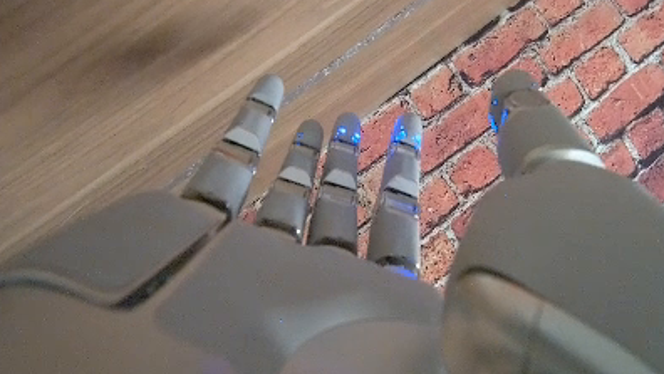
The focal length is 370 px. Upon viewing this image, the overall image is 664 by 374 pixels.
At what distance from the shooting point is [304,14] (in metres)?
0.25

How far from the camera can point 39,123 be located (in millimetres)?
197

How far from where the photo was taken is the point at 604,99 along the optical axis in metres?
0.60

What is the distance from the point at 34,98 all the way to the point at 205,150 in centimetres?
15.7

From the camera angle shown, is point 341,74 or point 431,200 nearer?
point 341,74

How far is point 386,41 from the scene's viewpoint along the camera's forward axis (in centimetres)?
38.8

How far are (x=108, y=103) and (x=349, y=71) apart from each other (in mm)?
239

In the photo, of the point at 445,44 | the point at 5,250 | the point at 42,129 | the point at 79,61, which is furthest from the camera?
the point at 445,44

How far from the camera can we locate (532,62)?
2.012 ft

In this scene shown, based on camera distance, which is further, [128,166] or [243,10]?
[128,166]

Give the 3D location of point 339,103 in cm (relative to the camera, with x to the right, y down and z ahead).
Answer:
(1.2, -9.9, 46.8)

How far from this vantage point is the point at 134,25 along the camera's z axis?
0.18 m

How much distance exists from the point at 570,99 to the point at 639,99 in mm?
129

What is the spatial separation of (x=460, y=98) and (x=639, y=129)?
325 millimetres

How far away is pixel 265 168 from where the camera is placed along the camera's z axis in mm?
503

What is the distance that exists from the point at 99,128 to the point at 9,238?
10.8cm

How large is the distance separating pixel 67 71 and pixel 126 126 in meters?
0.06

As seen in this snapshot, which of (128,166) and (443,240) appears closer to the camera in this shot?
(128,166)

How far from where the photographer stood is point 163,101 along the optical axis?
0.24 meters

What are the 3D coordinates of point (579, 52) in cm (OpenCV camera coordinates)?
(44.6, -22.2, 61.2)

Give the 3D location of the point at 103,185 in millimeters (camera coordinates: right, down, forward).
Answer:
(-161, -2, 286)

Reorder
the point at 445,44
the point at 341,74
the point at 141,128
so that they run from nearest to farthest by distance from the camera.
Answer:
the point at 141,128 → the point at 341,74 → the point at 445,44

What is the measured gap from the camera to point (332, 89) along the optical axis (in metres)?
0.41
